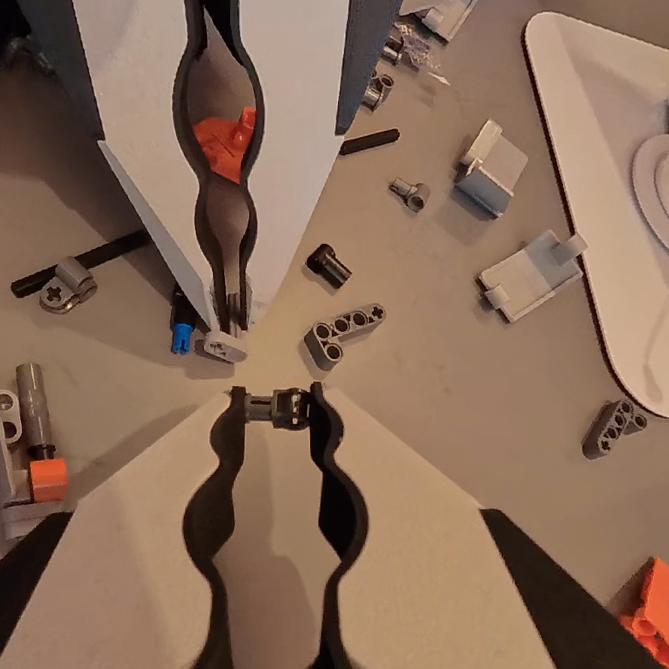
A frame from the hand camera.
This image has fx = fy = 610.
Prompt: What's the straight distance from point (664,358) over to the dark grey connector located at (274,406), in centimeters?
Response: 21.8 centimeters

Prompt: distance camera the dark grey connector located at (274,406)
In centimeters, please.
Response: 14.0 centimeters

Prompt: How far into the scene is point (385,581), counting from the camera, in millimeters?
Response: 77 millimeters

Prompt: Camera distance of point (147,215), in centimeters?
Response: 17.1 centimeters

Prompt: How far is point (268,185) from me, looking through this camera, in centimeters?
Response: 16.9 centimeters

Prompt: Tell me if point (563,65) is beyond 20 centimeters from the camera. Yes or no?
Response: Yes

